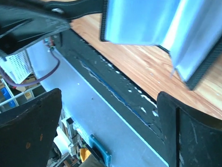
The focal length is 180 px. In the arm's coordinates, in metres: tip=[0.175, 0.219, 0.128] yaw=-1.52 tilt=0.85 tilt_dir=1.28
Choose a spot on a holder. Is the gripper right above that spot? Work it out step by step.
Holder: at (173, 11)
Where the gripper would land: (180, 48)
Error right in the image ≈ -0.011 m
Error up in the image ≈ 0.045 m
Image right, in the arm's axes = (cos(yaw), sin(yaw)) = (cos(-1.52), sin(-1.52)) = (0.051, -0.999)
Image up, in the arm's axes = (-sin(yaw), cos(yaw)) = (0.999, 0.051)
Move = error right × image right + error up × image up = -0.011 × (0.051, -0.999) + 0.045 × (0.999, 0.051) = (0.044, 0.013) m
Goal = tip + move = (0.175, 0.219) + (0.044, 0.013) = (0.219, 0.232) m
Length of the move = √(0.044² + 0.013²) = 0.046 m
Lined up (within 0.02 m)? 0.046 ≥ 0.02, so no
